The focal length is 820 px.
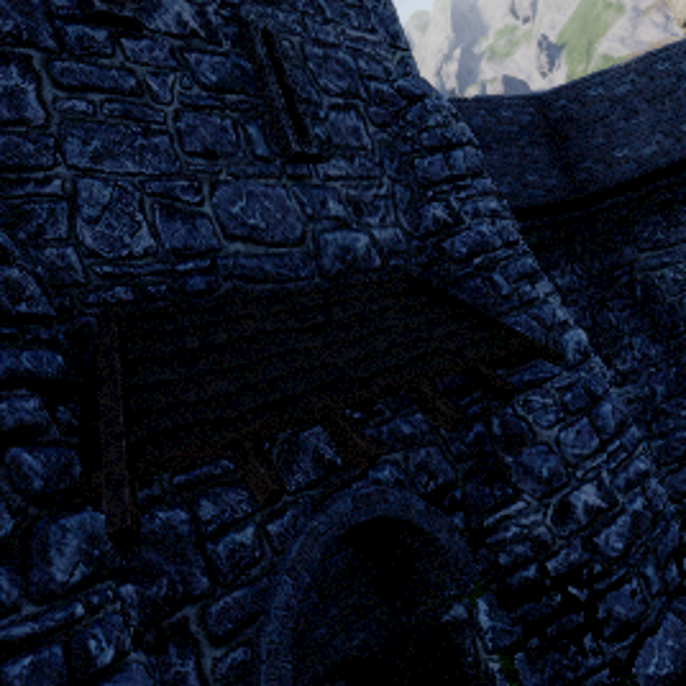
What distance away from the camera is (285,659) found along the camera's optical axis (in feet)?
24.0

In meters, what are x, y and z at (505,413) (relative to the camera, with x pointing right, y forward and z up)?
(2.09, 10.33, -0.83)

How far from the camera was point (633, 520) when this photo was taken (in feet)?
34.6

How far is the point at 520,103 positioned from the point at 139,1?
10.5m

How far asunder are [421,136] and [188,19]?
3813mm

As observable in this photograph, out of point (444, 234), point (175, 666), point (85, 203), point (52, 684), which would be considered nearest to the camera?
point (52, 684)

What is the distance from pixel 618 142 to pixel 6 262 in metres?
14.2

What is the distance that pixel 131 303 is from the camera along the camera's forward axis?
24.2 ft

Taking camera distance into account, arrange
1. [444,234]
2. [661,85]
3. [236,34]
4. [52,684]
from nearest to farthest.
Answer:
1. [52,684]
2. [236,34]
3. [444,234]
4. [661,85]

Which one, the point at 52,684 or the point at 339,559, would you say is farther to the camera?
the point at 339,559

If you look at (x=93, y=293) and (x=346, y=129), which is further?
(x=346, y=129)

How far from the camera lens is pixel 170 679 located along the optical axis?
665 centimetres

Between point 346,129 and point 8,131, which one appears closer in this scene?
point 8,131

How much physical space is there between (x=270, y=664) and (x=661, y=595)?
5715 millimetres

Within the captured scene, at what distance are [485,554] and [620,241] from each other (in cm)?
1002

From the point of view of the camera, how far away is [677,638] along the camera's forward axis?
403 inches

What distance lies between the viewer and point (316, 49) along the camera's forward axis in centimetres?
1059

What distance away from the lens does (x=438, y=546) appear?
30.3 feet

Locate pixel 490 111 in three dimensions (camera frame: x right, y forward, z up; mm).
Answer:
(3108, 16356, 4872)

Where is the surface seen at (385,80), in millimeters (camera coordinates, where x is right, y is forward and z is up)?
(649, 11609, 3884)

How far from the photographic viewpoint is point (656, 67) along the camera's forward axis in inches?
665

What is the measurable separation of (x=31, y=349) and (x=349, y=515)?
3.51 meters

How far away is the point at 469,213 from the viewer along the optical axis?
37.1ft
